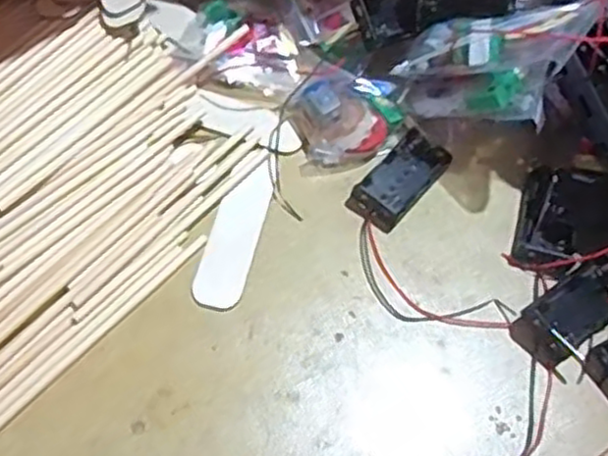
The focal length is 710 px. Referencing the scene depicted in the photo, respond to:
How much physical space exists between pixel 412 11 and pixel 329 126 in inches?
3.64

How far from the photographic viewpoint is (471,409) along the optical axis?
0.36 m

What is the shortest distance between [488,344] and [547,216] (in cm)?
8.7

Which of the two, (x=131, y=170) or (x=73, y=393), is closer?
(x=73, y=393)

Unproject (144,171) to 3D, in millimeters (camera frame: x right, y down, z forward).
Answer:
(-93, -33, 411)

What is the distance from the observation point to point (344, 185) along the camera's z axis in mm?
427

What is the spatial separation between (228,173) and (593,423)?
24.2 centimetres

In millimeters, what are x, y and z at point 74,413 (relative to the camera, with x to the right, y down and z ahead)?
(-115, 93, 343)

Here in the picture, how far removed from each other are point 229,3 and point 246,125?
0.09 m

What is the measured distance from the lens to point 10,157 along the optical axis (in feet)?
1.30

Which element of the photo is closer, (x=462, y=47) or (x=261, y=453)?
(x=261, y=453)

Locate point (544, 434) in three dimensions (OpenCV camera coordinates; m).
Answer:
(0.122, 0.106, 0.360)

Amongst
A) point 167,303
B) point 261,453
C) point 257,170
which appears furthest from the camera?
point 257,170

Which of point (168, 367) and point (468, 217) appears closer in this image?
point (168, 367)

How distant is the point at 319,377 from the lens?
0.36 metres

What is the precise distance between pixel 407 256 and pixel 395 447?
0.11 metres

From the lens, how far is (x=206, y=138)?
43.1 centimetres

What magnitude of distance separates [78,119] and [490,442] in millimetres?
291

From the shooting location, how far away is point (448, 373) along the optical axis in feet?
1.22

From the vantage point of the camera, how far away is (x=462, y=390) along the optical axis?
0.37 meters

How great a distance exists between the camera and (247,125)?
0.44 metres

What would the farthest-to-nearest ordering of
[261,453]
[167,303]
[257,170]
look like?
[257,170]
[167,303]
[261,453]

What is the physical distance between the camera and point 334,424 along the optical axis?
35.2cm
